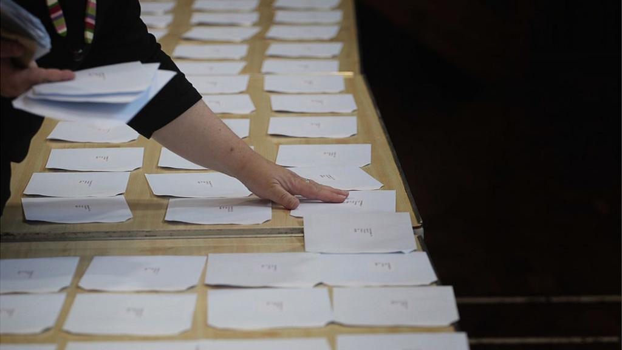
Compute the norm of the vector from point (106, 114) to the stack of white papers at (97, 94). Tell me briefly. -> Somewhere around 0.03 metres.
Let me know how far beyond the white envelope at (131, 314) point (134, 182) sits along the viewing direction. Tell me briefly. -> Point (134, 182) is 0.49 metres farther back.
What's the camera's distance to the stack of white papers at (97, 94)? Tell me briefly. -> Approximately 1.77 metres.
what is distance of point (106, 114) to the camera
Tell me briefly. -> Looks like 1.77 metres.
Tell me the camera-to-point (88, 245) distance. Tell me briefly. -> It's 2.05 metres away.
